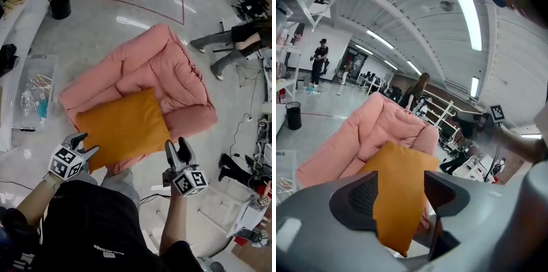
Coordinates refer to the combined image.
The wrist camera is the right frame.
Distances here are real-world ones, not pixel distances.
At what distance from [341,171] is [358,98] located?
3381 millimetres

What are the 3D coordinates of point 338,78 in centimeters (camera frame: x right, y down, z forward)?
(-353.4, -290.4, 244.8)

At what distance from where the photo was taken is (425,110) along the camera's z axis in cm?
266.0

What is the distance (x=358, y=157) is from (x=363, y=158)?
0.04 m

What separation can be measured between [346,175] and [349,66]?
5.17 meters

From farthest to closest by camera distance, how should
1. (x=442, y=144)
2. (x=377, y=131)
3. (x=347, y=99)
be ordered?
(x=442, y=144), (x=347, y=99), (x=377, y=131)

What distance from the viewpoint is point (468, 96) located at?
10.265 ft

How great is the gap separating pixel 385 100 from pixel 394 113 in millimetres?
137

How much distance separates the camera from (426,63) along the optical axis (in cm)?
293.5

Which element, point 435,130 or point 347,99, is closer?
point 435,130

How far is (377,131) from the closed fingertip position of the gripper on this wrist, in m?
0.52

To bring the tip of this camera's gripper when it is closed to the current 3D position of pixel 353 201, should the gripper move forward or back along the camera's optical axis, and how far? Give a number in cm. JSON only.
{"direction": "back", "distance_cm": 7.0}

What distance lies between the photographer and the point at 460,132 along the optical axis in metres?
3.56

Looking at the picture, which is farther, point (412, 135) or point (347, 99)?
point (347, 99)

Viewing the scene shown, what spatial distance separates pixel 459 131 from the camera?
3.57 meters

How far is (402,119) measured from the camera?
59.7cm

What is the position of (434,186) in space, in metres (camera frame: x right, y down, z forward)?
(0.023, 0.050, 0.072)

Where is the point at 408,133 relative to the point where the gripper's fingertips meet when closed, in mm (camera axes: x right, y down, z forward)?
(-15, -69, 519)

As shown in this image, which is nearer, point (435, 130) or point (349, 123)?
point (349, 123)

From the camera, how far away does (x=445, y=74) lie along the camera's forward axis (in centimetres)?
300.0

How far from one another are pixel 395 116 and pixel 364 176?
1.821 ft

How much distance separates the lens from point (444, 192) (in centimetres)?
6.0

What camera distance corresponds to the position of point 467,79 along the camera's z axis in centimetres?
243.0

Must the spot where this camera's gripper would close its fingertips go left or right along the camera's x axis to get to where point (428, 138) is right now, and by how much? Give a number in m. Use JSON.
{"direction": "right", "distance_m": 0.138}

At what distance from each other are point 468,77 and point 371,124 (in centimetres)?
359.2

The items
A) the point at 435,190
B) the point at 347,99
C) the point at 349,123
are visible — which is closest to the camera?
the point at 435,190

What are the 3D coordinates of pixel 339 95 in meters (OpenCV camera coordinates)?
(-2.467, -1.431, 1.942)
